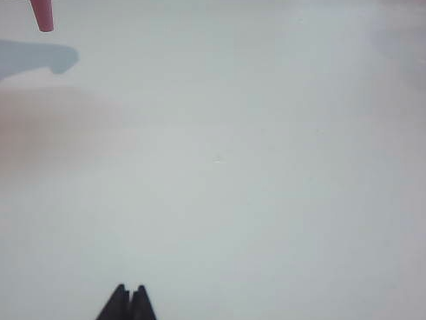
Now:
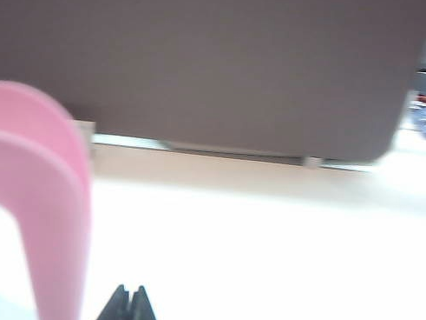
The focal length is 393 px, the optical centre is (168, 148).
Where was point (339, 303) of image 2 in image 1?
[245, 22]
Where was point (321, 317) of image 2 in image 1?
[230, 29]
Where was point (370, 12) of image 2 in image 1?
out of view
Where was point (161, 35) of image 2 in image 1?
out of view
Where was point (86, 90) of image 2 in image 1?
out of view
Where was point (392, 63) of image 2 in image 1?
out of view
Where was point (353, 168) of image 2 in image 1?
out of view
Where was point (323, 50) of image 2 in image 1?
out of view
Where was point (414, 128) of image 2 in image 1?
out of view
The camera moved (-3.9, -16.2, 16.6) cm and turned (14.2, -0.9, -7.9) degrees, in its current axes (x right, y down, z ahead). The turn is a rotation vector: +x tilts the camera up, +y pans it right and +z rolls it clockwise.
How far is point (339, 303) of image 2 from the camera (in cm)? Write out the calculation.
Same point in image 1: (245, 22)
Lens distortion: small
With the camera's turn undone = (245, 22) rotated by (-14.2, 0.9, 7.9) degrees = (257, 134)
Disparity in y = 134 - 303 = -169 px
Pixels from centre = 134 - 148 = -14 px
Depth = (focal length * move down - pixels from centre * move ahead) / disparity = (393 * (-16.2) - (-14) * 16.6) / (-169) = (-6366.6 - (-232.4)) / (-169) = -6134.2 / (-169) = 36.3 cm
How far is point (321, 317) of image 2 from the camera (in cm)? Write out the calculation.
Same point in image 1: (230, 29)
Lens distortion: small
With the camera's turn undone = (230, 29) rotated by (-14.2, 0.9, 7.9) degrees = (242, 139)
Disparity in y = 139 - 317 = -178 px
Pixels from centre = 139 - 148 = -9 px
Depth = (focal length * move down - pixels from centre * move ahead) / disparity = (393 * (-16.2) - (-9) * 16.6) / (-178) = (-6366.6 - (-149.4)) / (-178) = -6217.2 / (-178) = 34.9 cm
